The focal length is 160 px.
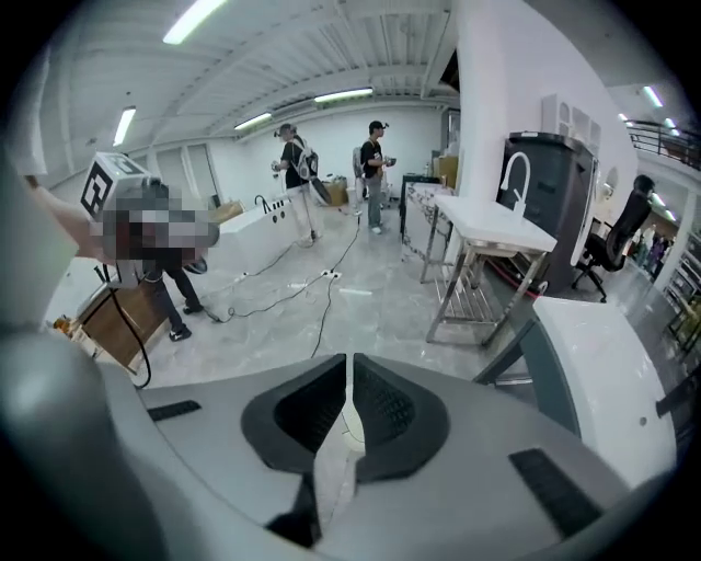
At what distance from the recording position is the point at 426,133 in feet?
10.419

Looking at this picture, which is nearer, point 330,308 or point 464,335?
point 464,335

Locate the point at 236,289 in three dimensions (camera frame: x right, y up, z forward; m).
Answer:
(-1.255, -0.162, 1.632)

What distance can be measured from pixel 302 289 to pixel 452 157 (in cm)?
240.3

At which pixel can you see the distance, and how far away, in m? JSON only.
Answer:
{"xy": [295, 165], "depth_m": 1.817}

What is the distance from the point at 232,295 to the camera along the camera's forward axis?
1558mm

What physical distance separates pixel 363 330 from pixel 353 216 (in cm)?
280.8

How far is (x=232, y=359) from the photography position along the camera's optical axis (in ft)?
3.181

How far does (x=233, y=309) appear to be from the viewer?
1.385 m

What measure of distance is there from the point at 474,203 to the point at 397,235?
62.34 inches

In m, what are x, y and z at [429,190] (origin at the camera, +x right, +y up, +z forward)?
(0.732, 0.776, 1.338)

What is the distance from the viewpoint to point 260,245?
75.07 inches

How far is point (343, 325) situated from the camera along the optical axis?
119.6 cm

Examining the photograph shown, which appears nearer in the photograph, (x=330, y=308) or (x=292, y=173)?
(x=330, y=308)

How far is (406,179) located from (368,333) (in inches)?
79.77

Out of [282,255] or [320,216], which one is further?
[320,216]

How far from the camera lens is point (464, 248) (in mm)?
603

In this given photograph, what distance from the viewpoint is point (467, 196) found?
3.454 ft
